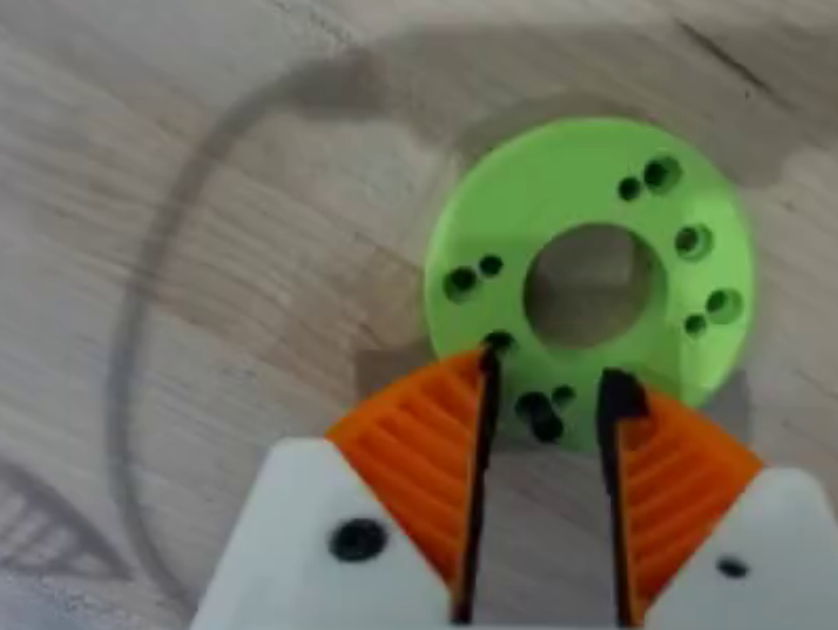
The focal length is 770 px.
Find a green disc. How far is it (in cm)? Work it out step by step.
Pixel: (577, 169)
Opposite edges: (431, 339), (744, 217)
Apparent span = √((744 - 431)² + (339 - 217)²) = 336 px
Actual span ≈ 8.7 cm
Depth = focal length · actual span / apparent span = 770 · 8.7 / 336 = 19.9 cm
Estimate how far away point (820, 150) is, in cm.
21.2
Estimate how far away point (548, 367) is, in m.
0.20
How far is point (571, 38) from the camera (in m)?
0.20
